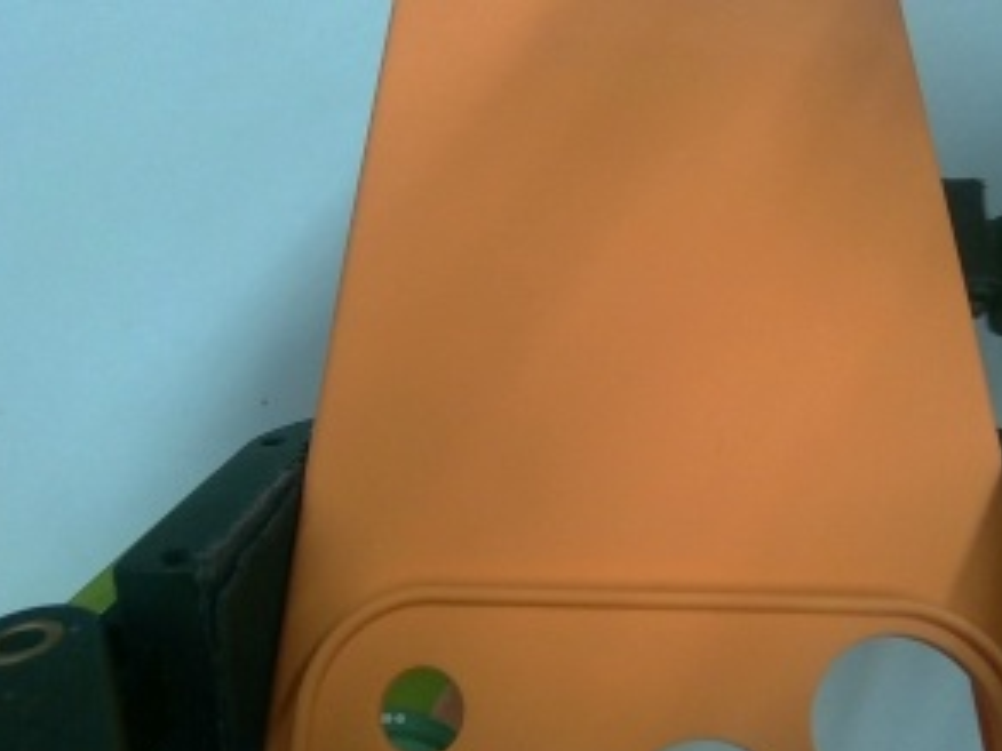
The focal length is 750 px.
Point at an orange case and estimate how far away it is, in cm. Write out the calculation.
Position in the image: (657, 481)
Edge pixels: (320, 411), (989, 411)
Size in pixels = 989 - 320 = 669 px
Actual size ≈ 6.8 cm
Depth = focal length · actual size / size in pixels = 750 · 6.8 / 669 = 7.6 cm
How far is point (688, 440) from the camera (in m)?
0.07
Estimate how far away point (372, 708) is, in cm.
6.4
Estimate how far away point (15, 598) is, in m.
0.16
